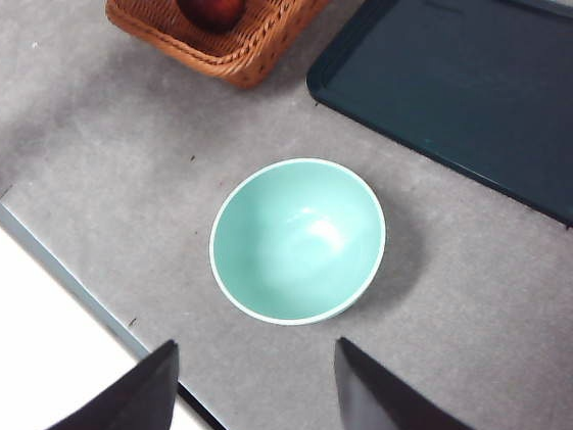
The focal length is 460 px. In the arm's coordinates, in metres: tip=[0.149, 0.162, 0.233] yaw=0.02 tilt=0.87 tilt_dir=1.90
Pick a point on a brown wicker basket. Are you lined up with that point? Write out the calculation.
Brown wicker basket: pixel (242, 55)
Going straight down, the gripper lands at: (363, 421)
Offset right in the picture ~ -0.062 m
Offset up in the picture ~ 0.273 m
Picture right, in the arm's axes = (cos(yaw), sin(yaw)) = (cos(0.02), sin(0.02)) = (1.000, 0.020)
Picture up, in the arm's axes = (-sin(yaw), cos(yaw)) = (-0.020, 1.000)
Move = offset right * picture right + offset up * picture up = -0.062 * (1.000, 0.020) + 0.273 * (-0.020, 1.000) = (-0.067, 0.272) m
New position = tip + move = (0.149, 0.162) + (-0.067, 0.272) = (0.082, 0.434) m
Length of the move = sqrt((-0.067)**2 + 0.272**2) = 0.280 m
Lined up (within 0.02 m)? 0.280 >= 0.02, so no
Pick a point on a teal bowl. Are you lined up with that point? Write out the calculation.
Teal bowl: pixel (297, 237)
Going straight down, the gripper lands at: (363, 421)
Offset right in the picture ~ -0.036 m
Offset up in the picture ~ 0.136 m
Picture right, in the arm's axes = (cos(yaw), sin(yaw)) = (cos(0.02), sin(0.02)) = (1.000, 0.020)
Picture up, in the arm's axes = (-sin(yaw), cos(yaw)) = (-0.020, 1.000)
Move = offset right * picture right + offset up * picture up = -0.036 * (1.000, 0.020) + 0.136 * (-0.020, 1.000) = (-0.039, 0.135) m
New position = tip + move = (0.149, 0.162) + (-0.039, 0.135) = (0.110, 0.297) m
Length of the move = sqrt((-0.039)**2 + 0.135**2) = 0.141 m
Lined up (within 0.02 m)? 0.141 >= 0.02, so no
